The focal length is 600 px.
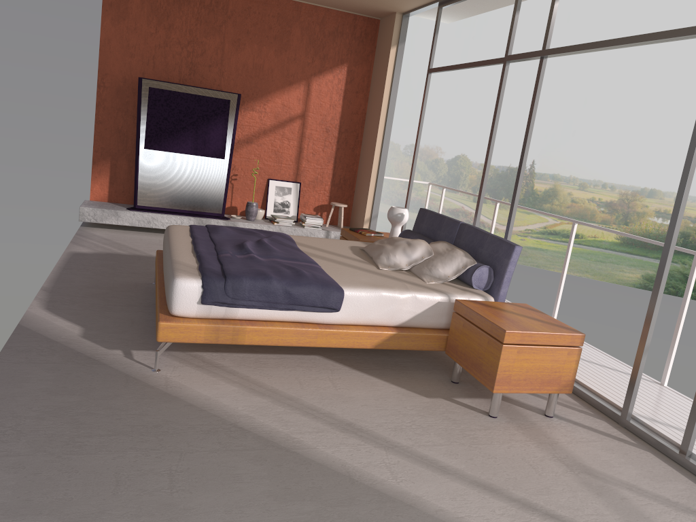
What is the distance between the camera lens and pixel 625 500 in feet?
9.54

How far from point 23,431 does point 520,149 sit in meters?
22.9

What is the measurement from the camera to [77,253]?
6027 millimetres

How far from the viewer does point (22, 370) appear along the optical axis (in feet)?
10.9

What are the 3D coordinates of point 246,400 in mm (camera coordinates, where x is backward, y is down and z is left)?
(-3359, 778, 566)

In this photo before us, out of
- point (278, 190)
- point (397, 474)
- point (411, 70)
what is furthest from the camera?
point (411, 70)

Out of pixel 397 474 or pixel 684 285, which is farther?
pixel 684 285

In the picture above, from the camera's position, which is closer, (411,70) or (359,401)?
(359,401)

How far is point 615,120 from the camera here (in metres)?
22.1

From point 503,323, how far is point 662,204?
2121cm

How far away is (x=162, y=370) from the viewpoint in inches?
141

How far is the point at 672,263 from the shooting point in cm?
2201

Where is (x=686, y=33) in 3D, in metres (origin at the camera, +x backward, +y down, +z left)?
(-3.54, -1.33, -1.99)

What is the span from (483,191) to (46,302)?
12.4 feet

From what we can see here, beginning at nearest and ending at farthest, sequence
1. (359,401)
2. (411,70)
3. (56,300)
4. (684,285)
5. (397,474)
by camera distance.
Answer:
(397,474) < (359,401) < (56,300) < (684,285) < (411,70)

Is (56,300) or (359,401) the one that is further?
(56,300)

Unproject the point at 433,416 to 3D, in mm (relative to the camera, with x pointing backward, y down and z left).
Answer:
(-3510, 908, -501)

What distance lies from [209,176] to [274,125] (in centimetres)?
120

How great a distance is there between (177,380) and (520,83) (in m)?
22.4

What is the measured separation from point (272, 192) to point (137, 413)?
550 centimetres

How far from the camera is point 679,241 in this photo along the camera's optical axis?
71.6 ft

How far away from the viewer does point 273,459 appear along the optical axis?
2800 millimetres

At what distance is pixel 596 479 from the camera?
3068mm
